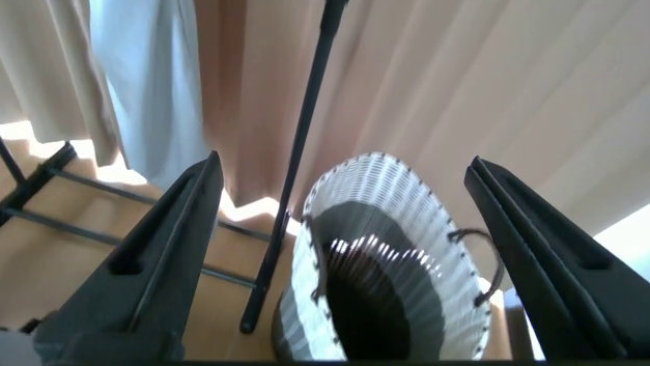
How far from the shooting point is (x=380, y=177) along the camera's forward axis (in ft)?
2.900

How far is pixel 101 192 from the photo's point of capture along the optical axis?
3.519 ft

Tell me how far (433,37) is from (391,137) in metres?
0.270

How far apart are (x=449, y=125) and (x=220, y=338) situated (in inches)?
31.62

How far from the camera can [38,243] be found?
0.942 metres

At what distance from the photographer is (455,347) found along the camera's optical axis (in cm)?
65.5

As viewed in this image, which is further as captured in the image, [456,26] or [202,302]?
[202,302]

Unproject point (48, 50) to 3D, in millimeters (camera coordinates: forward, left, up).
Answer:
(919, 759, 364)

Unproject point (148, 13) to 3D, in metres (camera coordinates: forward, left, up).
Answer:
(0.360, 0.189, 0.181)

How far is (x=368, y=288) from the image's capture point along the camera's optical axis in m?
0.999

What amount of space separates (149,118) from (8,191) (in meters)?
0.876

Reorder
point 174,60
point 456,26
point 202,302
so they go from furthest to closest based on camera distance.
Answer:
point 202,302 > point 456,26 > point 174,60

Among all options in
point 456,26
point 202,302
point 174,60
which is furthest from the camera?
point 202,302

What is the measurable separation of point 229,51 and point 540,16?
2.137ft

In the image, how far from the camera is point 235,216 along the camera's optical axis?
44.69 inches

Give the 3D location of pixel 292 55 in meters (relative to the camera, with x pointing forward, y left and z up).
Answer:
(0.779, 0.073, 0.292)

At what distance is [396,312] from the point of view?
36.65 inches

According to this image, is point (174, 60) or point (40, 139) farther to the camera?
point (40, 139)

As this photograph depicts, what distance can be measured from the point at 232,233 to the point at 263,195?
0.589 feet

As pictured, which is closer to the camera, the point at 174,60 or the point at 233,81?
the point at 174,60

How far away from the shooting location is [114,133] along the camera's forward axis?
1.063 m

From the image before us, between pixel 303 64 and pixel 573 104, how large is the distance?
62.2 cm

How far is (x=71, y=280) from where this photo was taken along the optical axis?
900 millimetres
